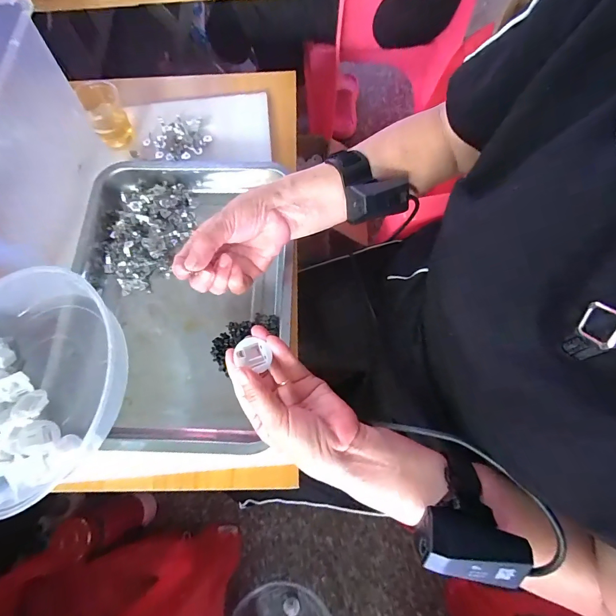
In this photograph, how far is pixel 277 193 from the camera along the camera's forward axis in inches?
13.76

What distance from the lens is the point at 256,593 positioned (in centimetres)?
80.5

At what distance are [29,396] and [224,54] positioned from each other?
1.052 metres

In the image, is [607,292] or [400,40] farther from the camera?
[400,40]

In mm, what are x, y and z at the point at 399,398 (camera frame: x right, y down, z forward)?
(117, 117, 446)

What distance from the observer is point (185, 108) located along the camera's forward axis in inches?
20.85

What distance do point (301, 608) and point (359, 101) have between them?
4.589 feet

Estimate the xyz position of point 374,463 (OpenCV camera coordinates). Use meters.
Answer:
(0.055, 0.129, 0.288)

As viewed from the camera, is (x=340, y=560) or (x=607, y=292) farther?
(x=340, y=560)

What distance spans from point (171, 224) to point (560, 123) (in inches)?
16.77

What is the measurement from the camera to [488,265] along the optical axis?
250mm

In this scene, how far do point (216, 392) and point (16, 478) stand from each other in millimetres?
205

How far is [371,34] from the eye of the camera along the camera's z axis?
0.750 m

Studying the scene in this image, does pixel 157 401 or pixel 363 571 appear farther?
pixel 363 571

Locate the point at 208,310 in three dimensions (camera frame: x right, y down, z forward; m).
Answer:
(-0.127, 0.003, 0.443)

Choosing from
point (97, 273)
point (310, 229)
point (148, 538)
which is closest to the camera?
point (310, 229)

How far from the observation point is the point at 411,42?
2.617ft

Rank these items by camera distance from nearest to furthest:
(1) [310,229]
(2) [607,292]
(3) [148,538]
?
(2) [607,292] → (1) [310,229] → (3) [148,538]

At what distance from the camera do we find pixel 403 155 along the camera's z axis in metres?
0.373

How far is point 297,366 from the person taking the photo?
328mm

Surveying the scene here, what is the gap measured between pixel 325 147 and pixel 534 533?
898 millimetres

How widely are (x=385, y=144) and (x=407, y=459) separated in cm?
31.7

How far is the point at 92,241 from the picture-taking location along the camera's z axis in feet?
1.533
